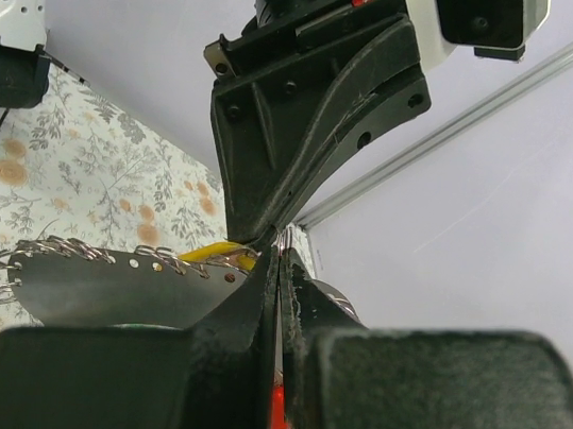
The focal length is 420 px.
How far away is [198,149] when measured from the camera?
2.937 feet

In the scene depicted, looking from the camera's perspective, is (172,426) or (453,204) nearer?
(172,426)

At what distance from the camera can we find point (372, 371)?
3.3 cm

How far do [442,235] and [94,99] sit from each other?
2.363ft

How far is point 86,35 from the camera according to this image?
0.70 metres

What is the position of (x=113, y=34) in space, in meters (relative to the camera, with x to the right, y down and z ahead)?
(-0.301, -0.313, 0.708)

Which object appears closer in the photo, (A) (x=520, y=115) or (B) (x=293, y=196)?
(B) (x=293, y=196)

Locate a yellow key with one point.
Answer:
(219, 254)

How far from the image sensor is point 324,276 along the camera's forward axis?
1.04 metres

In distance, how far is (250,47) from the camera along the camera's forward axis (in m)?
0.20

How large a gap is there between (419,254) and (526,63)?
0.47 metres

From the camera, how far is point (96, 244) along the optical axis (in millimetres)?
551

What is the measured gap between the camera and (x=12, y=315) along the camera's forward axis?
42.3 cm

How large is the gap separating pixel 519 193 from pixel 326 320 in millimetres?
850

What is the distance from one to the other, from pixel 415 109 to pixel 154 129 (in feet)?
2.32

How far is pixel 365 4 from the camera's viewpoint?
0.18m

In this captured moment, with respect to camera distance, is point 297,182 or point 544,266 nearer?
point 297,182

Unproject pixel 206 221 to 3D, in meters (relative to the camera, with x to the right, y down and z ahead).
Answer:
(-0.148, 0.013, 0.775)
